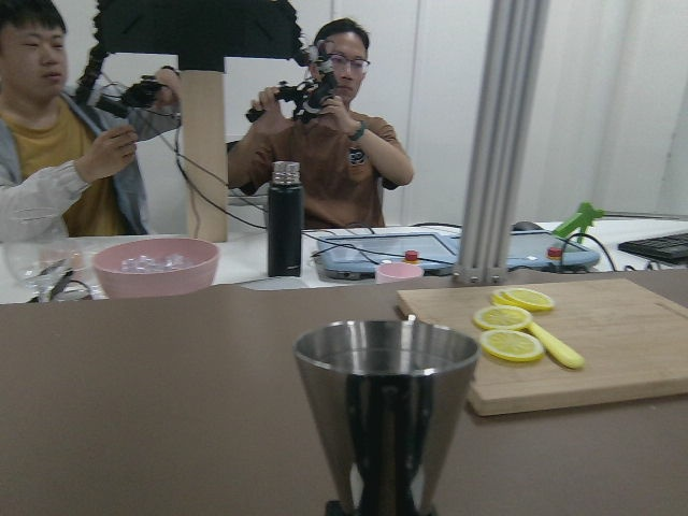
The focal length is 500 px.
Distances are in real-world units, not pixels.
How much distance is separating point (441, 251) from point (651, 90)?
1.822 metres

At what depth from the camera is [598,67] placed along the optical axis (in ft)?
7.936

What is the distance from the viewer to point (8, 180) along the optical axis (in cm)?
112.1

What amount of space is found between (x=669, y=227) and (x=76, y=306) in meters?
1.572

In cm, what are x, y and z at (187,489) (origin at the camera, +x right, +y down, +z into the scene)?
(-10.3, 15.0, 32.8)

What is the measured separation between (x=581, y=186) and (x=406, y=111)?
3.287 feet

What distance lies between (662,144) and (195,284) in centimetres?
226.3

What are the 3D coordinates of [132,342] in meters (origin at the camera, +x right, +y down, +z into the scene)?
(-0.217, 0.084, 0.513)

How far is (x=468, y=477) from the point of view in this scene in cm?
34.4

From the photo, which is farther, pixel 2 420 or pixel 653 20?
pixel 653 20

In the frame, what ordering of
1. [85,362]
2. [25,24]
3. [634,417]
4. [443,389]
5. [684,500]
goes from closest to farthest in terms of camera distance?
[443,389] → [684,500] → [634,417] → [85,362] → [25,24]

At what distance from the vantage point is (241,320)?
56.9cm

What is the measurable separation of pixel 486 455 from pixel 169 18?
3.551ft

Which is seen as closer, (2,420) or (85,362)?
(2,420)

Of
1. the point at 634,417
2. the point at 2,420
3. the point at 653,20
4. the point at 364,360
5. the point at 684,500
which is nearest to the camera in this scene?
the point at 364,360

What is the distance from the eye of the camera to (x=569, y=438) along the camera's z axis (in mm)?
386

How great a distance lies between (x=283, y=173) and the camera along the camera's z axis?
36.81 inches

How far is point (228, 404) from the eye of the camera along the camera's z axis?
0.418m

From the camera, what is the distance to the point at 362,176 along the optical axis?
1662 mm

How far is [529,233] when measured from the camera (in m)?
1.258

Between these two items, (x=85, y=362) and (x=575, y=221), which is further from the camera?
(x=575, y=221)

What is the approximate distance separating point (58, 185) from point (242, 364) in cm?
84.2

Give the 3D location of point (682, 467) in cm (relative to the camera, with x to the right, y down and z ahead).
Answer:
(24.4, 14.9, 35.8)
